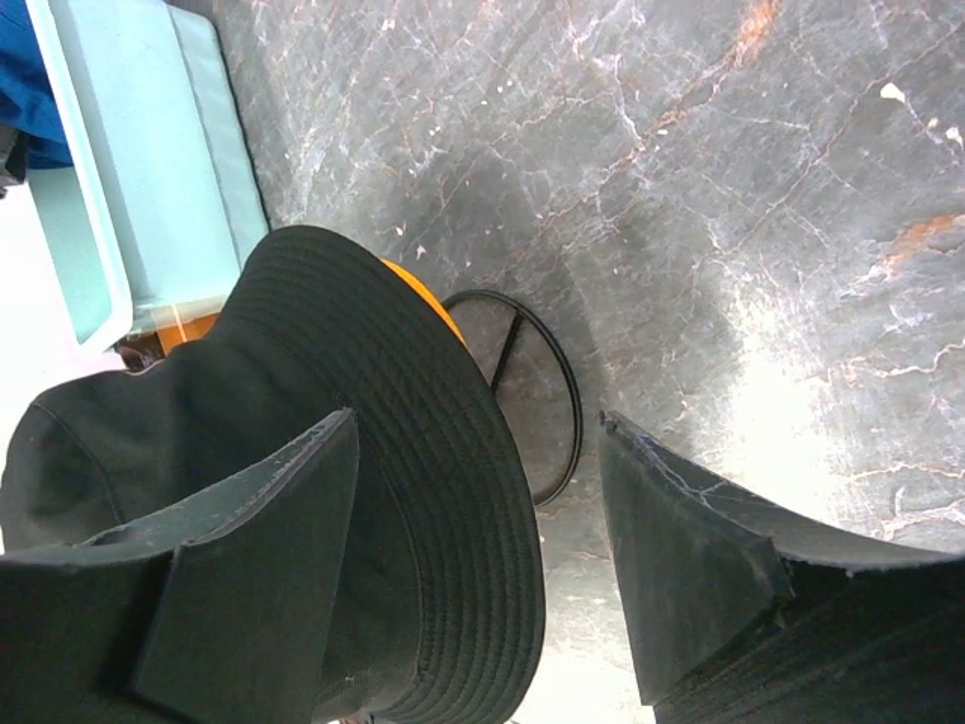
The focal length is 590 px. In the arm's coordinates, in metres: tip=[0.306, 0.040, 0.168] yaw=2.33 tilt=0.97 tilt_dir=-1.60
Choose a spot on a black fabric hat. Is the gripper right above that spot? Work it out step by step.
Black fabric hat: pixel (320, 332)
Going straight down, the gripper lands at: (735, 337)
Gap right in the picture ≈ -0.120 m
Gap up in the picture ≈ 0.003 m
Picture right, in the arm's axes = (cos(yaw), sin(yaw)) = (cos(2.33), sin(2.33)) = (-0.688, 0.725)
Picture up, in the arm's axes = (-sin(yaw), cos(yaw)) = (-0.725, -0.688)
Move = gap right × picture right + gap up × picture up = -0.120 × (-0.688, 0.725) + 0.003 × (-0.725, -0.688) = (0.080, -0.089) m
New position = tip + move = (0.306, 0.040) + (0.080, -0.089) = (0.386, -0.049) m
Length of the move = √(0.080² + (-0.089)²) = 0.120 m
Lined up (within 0.02 m)? 0.120 ≥ 0.02, so no
